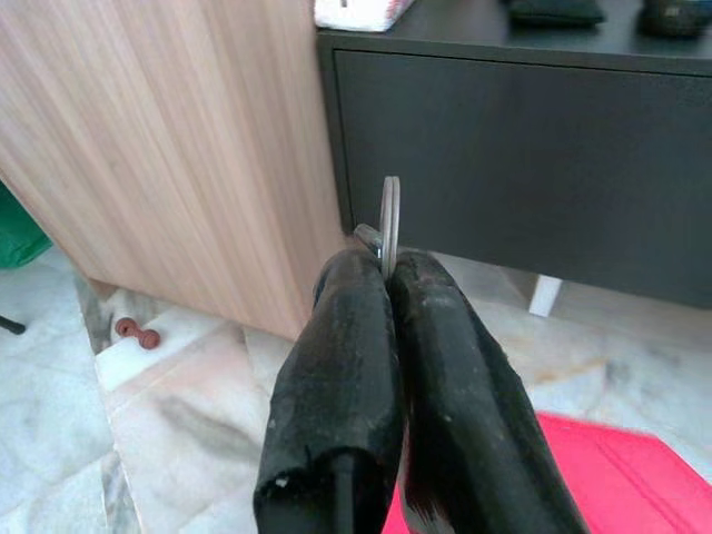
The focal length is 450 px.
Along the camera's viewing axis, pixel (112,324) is 980 millimeters out.
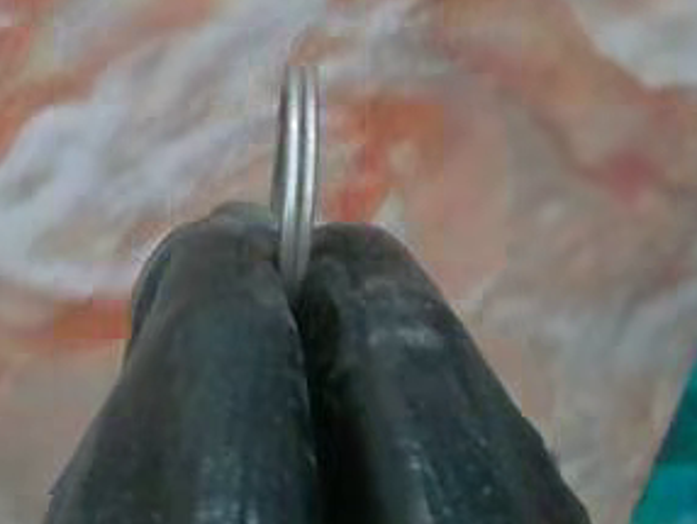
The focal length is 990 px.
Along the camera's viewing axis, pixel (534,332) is 420 millimeters out.
